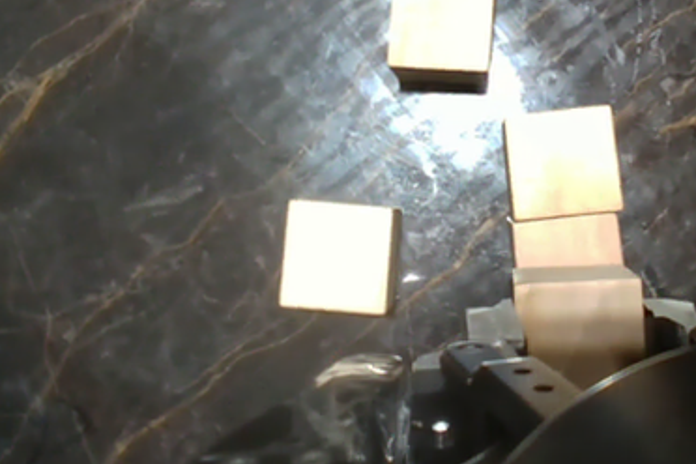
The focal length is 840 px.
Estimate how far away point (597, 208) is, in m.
0.235
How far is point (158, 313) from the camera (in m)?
0.267
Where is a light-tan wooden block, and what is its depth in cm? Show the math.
Position in the image: (339, 234)
Edge pixels: (285, 252), (391, 262)
Size in pixels = sqrt((391 - 285)**2 + (262 - 252)**2) = 106 px
Real size ~ 3.0 cm
Distance from the camera = focal length * real size / size in pixels = 840 * 3.0 / 106 = 23.8 cm
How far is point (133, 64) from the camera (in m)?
0.273
